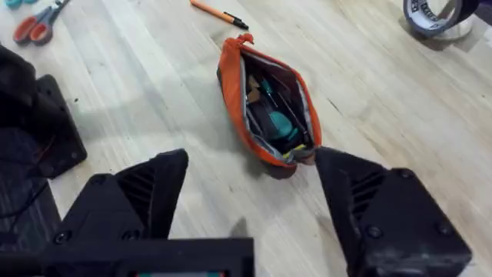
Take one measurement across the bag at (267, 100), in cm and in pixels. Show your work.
Actual span ≈ 21.0 cm
Endpoints: (242, 34), (293, 167)
Apparent span = √((293 − 242)² + (167 − 34)²) = 142 px
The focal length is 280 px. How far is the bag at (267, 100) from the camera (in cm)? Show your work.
Distance from the camera = focal length × actual span / apparent span = 280 × 21.0 / 142 = 41.4 cm
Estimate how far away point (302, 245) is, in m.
0.38
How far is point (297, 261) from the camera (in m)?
0.37
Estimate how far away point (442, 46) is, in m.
0.48
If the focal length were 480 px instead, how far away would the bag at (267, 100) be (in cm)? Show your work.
Distance from the camera = focal length × actual span / apparent span = 480 × 21.0 / 142 = 71.0 cm
